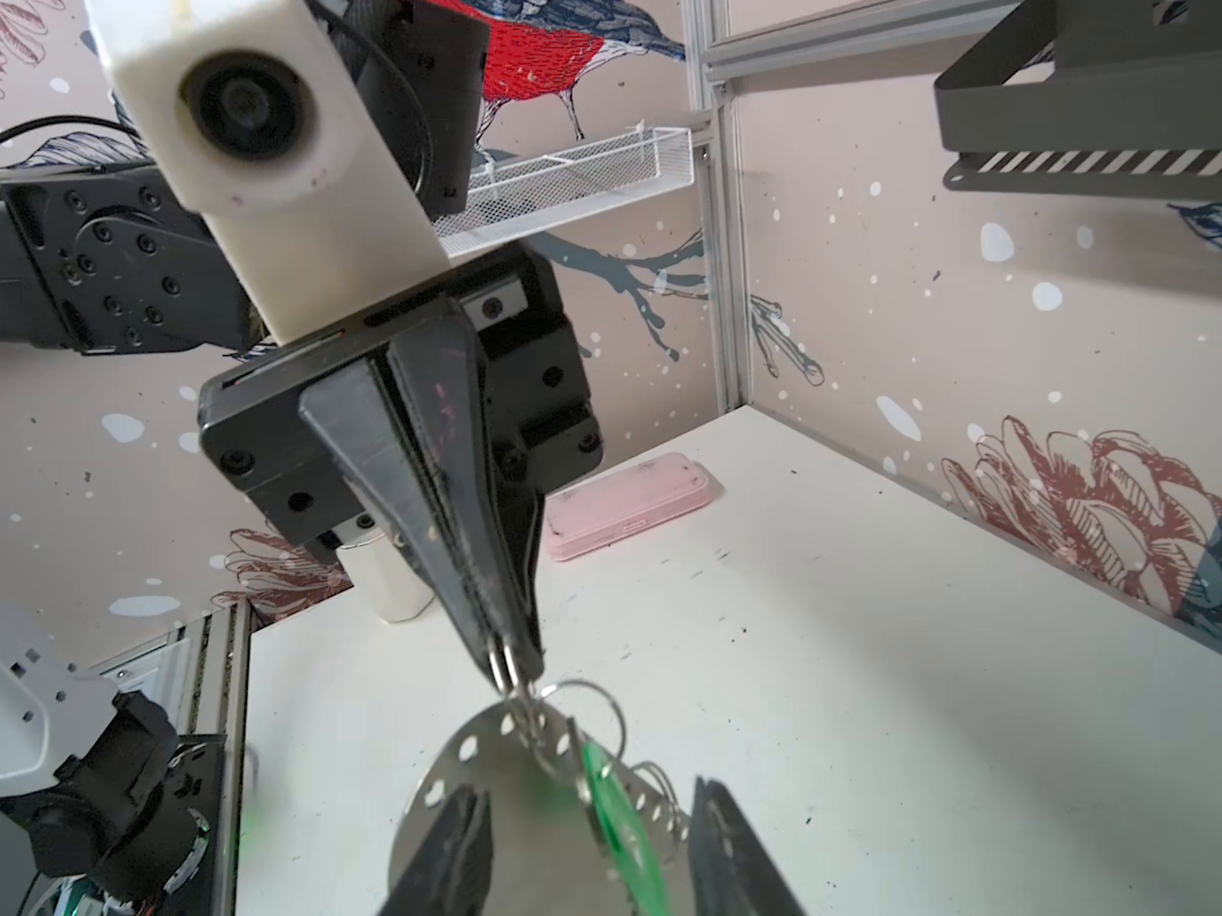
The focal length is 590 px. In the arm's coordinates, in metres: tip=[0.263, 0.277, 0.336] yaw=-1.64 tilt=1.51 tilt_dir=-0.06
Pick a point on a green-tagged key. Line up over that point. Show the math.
Green-tagged key: at (611, 794)
Spot straight below the gripper: below the image
Offset right in the image ≈ 0.001 m
Offset up in the image ≈ 0.013 m
Image right, in the arm's axes = (cos(yaw), sin(yaw)) = (cos(-1.64), sin(-1.64)) = (-0.069, -0.998)
Image up, in the arm's axes = (-sin(yaw), cos(yaw)) = (0.998, -0.069)
Move = offset right · image right + offset up · image up = 0.001 · (-0.069, -0.998) + 0.013 · (0.998, -0.069) = (0.013, -0.002) m
New position = tip + move = (0.263, 0.277) + (0.013, -0.002) = (0.276, 0.275) m
Length of the move = √(0.013² + (-0.002)²) = 0.013 m
Lined up already (within 0.02 m)? 0.013 < 0.02, so yes
